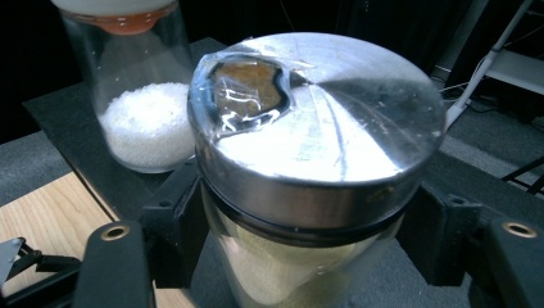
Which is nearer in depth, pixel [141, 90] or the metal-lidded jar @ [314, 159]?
the metal-lidded jar @ [314, 159]

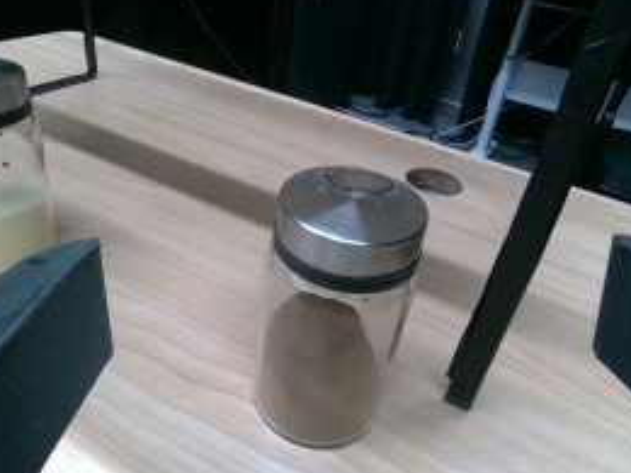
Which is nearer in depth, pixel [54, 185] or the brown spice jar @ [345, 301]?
the brown spice jar @ [345, 301]

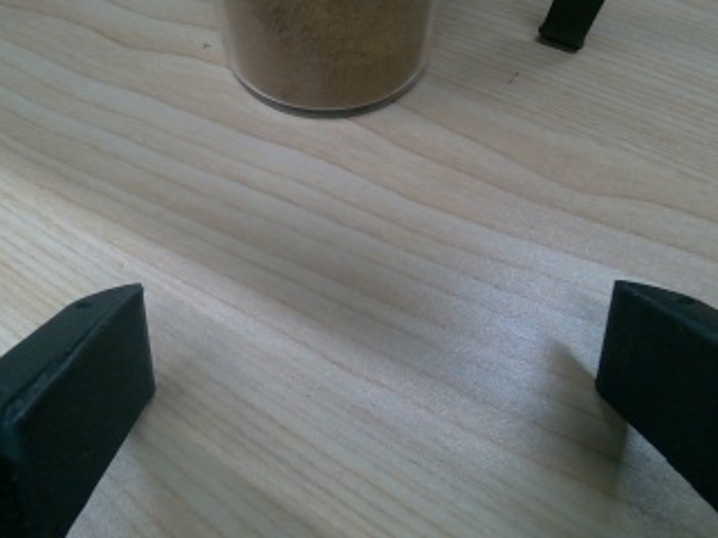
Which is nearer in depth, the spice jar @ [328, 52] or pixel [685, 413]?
pixel [685, 413]

